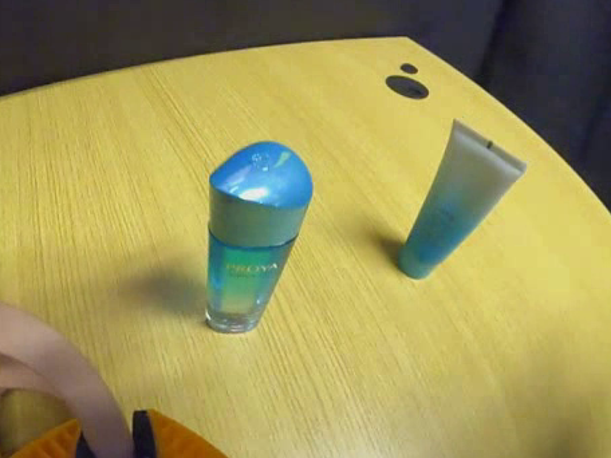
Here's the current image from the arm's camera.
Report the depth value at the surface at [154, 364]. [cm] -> 22.9
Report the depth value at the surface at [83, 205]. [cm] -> 29.1
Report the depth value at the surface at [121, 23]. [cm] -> 35.8
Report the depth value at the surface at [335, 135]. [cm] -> 40.3
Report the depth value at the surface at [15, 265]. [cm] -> 24.3
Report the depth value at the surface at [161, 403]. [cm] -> 21.5
